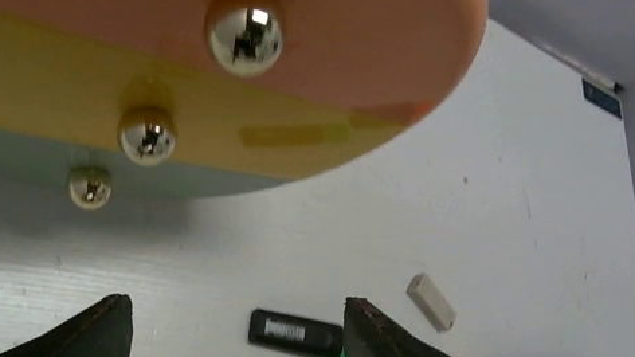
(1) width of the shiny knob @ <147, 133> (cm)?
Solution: About 2.2 centimetres.
